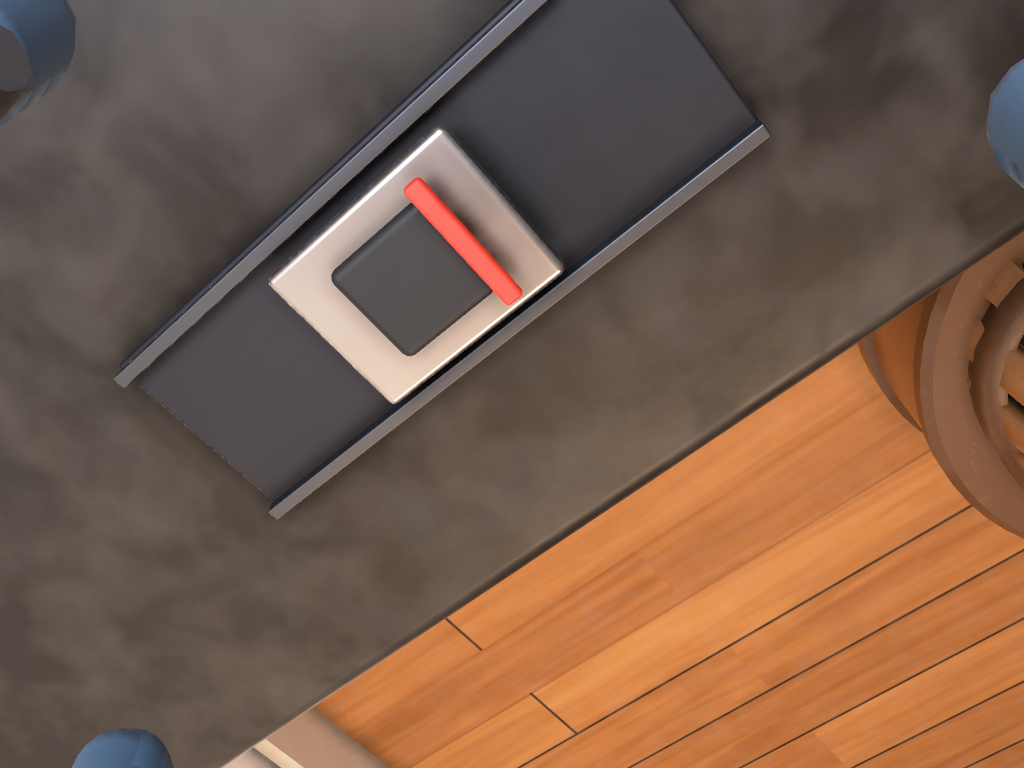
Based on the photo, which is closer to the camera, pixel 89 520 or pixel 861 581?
pixel 89 520

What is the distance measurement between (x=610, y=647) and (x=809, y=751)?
44.7cm

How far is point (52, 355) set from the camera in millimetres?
386

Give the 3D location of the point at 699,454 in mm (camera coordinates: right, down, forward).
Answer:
(285, 107, 1379)

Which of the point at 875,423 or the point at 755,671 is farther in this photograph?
the point at 755,671

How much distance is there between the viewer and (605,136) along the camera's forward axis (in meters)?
0.331

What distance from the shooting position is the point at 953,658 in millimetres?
1552

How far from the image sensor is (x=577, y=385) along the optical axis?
15.24 inches

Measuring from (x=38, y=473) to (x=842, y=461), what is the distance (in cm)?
120.5

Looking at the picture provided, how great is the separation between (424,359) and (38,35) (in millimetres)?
236

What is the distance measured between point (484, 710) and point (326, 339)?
1419mm

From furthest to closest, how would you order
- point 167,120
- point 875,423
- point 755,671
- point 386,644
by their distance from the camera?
point 755,671 > point 875,423 > point 386,644 > point 167,120

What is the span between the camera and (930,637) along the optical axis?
5.027 feet

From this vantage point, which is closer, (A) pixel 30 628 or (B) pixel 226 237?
(B) pixel 226 237

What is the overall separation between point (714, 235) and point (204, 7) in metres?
0.206

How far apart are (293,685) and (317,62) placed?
1.017 feet

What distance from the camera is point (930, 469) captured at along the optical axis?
1382 mm

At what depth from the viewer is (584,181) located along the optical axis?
1.112ft

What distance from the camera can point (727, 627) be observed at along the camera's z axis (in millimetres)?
1532

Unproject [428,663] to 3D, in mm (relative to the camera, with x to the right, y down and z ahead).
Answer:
(-146, 488, 1585)

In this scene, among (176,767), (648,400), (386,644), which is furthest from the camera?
(176,767)

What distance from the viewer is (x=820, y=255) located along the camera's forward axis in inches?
14.11

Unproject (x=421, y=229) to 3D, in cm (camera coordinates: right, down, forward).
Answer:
(-3.2, -5.4, 32.0)
